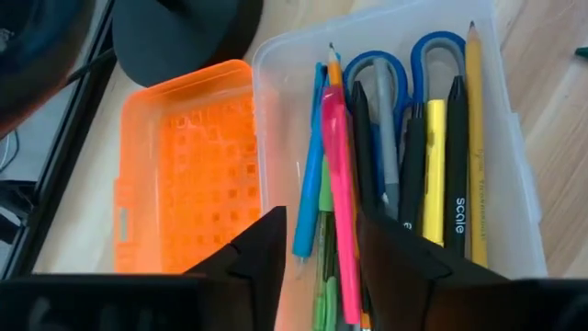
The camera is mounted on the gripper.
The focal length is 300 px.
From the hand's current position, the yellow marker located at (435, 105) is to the right.
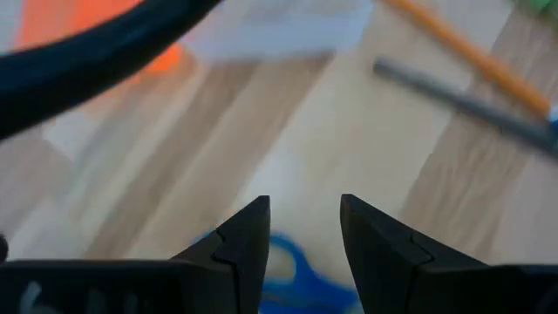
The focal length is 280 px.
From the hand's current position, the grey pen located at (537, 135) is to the right.
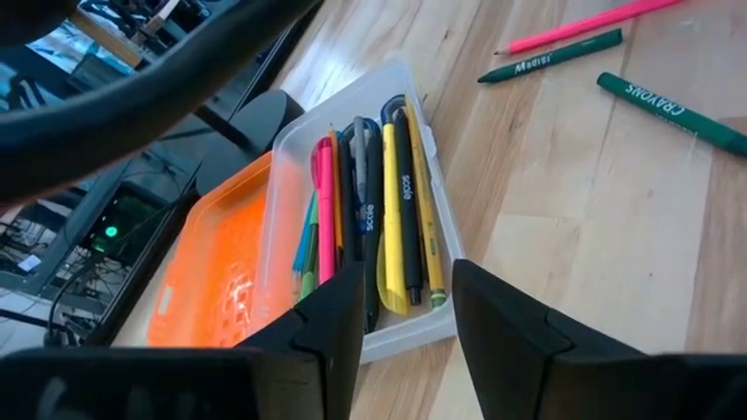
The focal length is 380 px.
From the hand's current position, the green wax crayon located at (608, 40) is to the right.
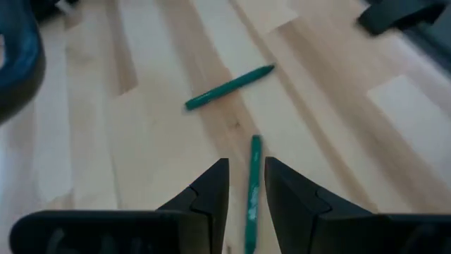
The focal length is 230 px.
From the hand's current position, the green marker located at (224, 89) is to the left.
